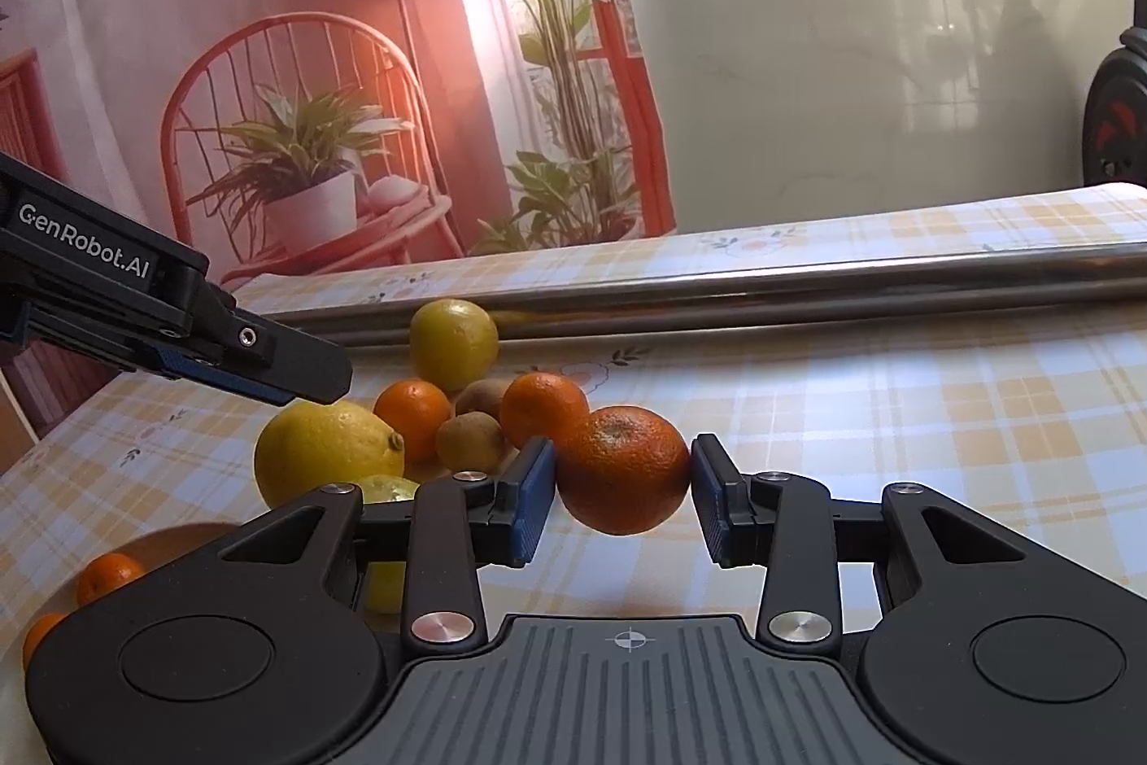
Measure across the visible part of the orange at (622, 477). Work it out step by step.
Actual size ≈ 2.9 cm
Edges: (621, 406), (624, 534)
Apparent size = √((624 − 621)² + (534 − 406)²) = 128 px
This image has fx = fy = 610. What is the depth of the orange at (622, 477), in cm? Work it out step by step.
Distance from the camera = focal length × actual size / apparent size = 610 × 2.9 / 128 = 13.8 cm
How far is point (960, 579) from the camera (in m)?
0.061
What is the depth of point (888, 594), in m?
0.075
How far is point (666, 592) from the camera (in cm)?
16.8
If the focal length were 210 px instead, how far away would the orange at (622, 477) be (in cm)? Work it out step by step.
Distance from the camera = focal length × actual size / apparent size = 210 × 2.9 / 128 = 4.8 cm
